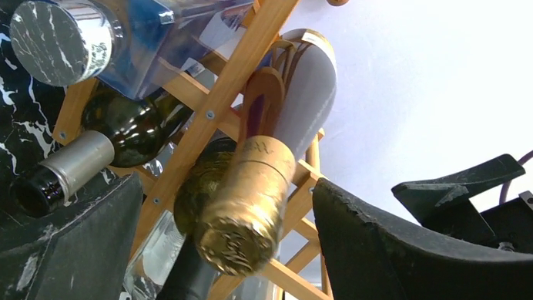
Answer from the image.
Query: Does dragging the cap at (62, 36) rightward take it away from the middle of the image?
Result: no
Query: Suppose the amber wine bottle at (130, 126) were placed in the cap at (62, 36)'s spot. Would it appear larger in the camera image than it does now?
Result: yes
Query: With y measured upward from the image's bottom edge, which of the amber wine bottle at (130, 126) or the cap at (62, 36) comes first when sorting by y descending?
Result: the cap
Query: To make 'the cap at (62, 36) is ___ the camera than the amber wine bottle at (130, 126)' true, which would you put in the blank, closer to or farther from?
Result: closer to
Query: Viewed upside down, would the amber wine bottle at (130, 126) look lower in the photo than the cap at (62, 36)?
Result: no
Query: Would pushing the cap at (62, 36) toward the gripper mean moving it rightward in the camera's view?
Result: yes
